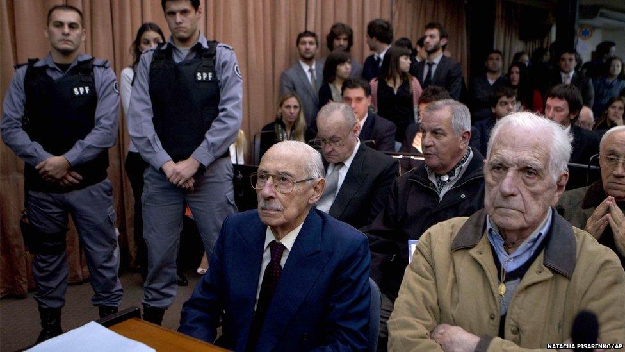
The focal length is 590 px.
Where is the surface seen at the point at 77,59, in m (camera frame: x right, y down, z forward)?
(-1.30, -0.65, 3.28)

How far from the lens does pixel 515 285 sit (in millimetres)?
1617

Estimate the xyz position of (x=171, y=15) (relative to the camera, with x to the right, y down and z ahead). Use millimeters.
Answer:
(-726, -827, 3039)

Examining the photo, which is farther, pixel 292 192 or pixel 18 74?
pixel 18 74

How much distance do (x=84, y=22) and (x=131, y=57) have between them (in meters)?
0.40

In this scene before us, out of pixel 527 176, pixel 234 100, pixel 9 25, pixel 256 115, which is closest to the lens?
pixel 527 176

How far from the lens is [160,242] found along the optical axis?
3031mm

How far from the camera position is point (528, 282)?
61.1 inches

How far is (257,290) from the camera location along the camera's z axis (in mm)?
1843

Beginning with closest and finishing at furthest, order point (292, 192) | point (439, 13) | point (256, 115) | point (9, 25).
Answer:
point (292, 192) → point (9, 25) → point (256, 115) → point (439, 13)

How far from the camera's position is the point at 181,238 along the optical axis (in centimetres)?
459

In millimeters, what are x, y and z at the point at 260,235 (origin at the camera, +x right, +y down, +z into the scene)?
(-168, 194, 1927)

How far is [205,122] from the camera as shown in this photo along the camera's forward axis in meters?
3.06

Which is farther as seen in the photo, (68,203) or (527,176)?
(68,203)

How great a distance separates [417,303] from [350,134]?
1.51m

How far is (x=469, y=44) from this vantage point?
8297 millimetres

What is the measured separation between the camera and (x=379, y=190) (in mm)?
2938

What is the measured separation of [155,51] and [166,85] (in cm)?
21

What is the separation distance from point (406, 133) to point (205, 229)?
6.30 ft

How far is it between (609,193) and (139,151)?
7.15 feet

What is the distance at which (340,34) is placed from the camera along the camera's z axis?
5602 mm

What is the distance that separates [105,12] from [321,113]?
203 cm

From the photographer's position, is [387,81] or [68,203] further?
[387,81]
